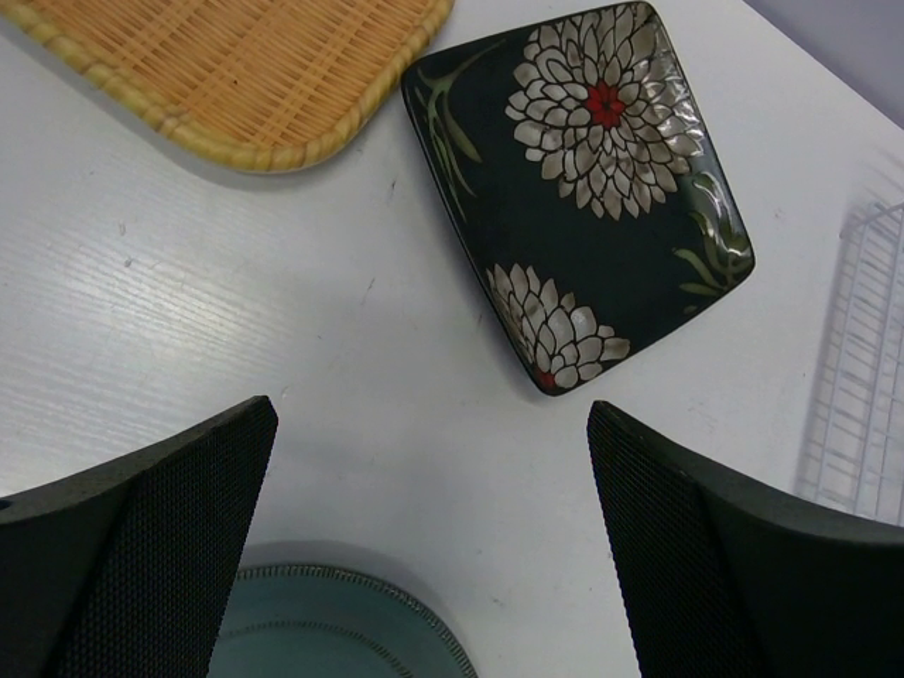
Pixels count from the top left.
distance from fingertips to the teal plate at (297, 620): 16.3 cm
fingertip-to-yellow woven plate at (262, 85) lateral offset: left: 8.6 cm
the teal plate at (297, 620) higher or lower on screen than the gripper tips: lower
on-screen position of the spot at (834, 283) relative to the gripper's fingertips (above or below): above
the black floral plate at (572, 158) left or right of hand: right
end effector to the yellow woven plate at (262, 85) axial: 17.7 cm
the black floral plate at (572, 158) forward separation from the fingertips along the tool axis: 21.5 cm
